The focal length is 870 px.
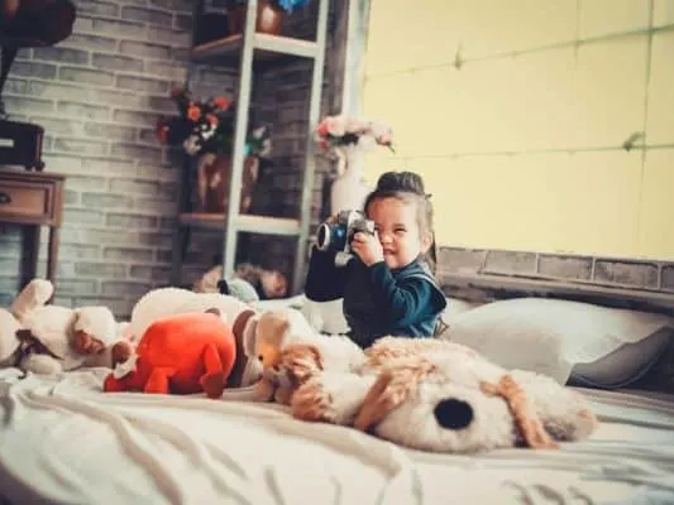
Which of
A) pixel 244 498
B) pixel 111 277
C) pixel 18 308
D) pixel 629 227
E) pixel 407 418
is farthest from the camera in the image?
pixel 111 277

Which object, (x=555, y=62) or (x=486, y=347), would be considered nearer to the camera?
(x=486, y=347)

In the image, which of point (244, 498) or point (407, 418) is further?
point (407, 418)

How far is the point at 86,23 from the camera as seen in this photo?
11.5 ft

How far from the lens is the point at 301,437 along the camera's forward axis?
4.27ft

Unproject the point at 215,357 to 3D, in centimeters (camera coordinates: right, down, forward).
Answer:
(-23, 20, 166)

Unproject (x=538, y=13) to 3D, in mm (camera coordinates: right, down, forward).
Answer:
(625, -745, 2709)

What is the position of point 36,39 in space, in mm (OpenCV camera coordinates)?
(-1125, -796, 3239)

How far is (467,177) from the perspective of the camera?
2928 millimetres

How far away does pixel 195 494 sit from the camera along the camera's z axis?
3.42 ft

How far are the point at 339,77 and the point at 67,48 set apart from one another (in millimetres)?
1119

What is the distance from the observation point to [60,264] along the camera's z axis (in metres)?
3.54

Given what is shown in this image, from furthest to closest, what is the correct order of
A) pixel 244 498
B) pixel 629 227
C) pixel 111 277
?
1. pixel 111 277
2. pixel 629 227
3. pixel 244 498

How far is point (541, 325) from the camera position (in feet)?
6.82

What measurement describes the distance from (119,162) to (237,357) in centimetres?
207

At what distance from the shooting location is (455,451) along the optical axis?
129 centimetres

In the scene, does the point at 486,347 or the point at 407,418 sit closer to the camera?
the point at 407,418

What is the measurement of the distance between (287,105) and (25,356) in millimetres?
2051

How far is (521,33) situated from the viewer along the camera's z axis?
2760mm

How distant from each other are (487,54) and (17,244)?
6.43 feet

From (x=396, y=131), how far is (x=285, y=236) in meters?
0.66

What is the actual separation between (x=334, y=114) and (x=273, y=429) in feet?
7.00

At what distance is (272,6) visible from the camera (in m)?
3.24
